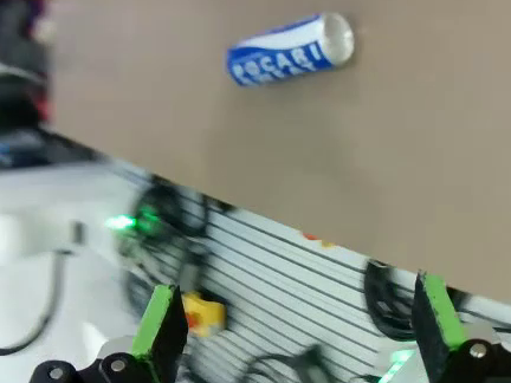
Report the longest visible dimension of the blue can.
A. 13.6 centimeters B. 21.7 centimeters
A. 13.6 centimeters
gripper aperture needed for the blue can?
A. 4.9 centimeters B. 2.7 centimeters C. 8.6 centimeters
A. 4.9 centimeters
